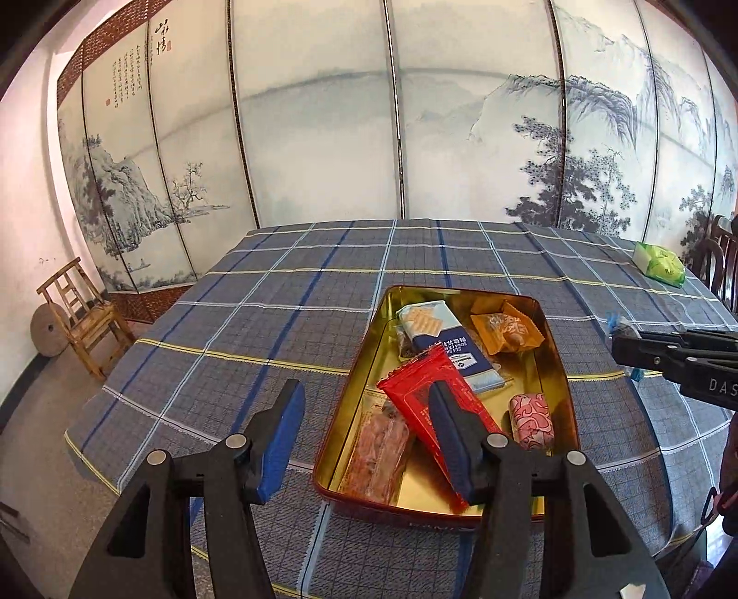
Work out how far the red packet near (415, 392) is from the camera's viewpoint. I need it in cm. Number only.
19.4
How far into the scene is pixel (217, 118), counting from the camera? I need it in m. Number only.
0.692
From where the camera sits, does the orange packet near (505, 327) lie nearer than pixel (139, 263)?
Yes
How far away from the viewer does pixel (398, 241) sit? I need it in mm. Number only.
563
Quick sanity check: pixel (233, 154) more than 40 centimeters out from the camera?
Yes
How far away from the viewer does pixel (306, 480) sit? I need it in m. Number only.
0.193
